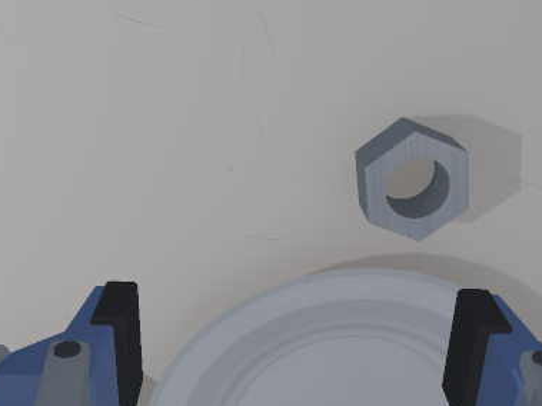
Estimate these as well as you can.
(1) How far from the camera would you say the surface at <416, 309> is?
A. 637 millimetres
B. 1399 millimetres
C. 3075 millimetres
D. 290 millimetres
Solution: D. 290 millimetres
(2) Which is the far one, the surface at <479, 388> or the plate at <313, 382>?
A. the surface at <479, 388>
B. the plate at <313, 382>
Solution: B. the plate at <313, 382>
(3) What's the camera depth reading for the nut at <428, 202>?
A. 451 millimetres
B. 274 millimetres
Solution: B. 274 millimetres
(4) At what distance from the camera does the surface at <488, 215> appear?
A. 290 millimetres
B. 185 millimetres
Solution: A. 290 millimetres
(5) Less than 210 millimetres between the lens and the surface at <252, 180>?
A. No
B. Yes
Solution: A. No
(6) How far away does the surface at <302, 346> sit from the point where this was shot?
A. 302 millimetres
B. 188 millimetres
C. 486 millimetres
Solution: A. 302 millimetres
